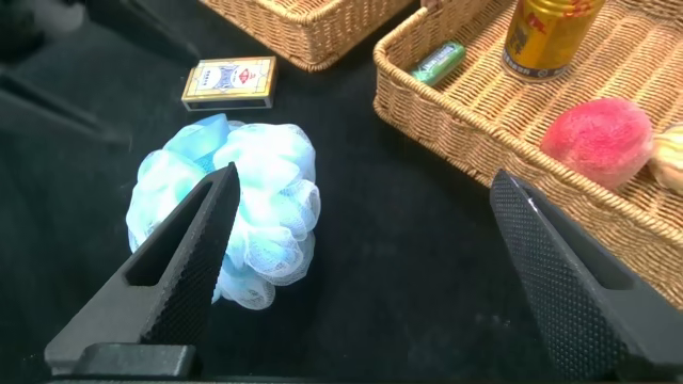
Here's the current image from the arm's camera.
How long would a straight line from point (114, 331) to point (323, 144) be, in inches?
~11.4 inches
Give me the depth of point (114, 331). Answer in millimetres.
~68 millimetres
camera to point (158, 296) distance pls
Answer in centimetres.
~7.5 centimetres
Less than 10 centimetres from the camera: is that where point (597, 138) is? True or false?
false
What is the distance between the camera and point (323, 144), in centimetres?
~34.5 centimetres
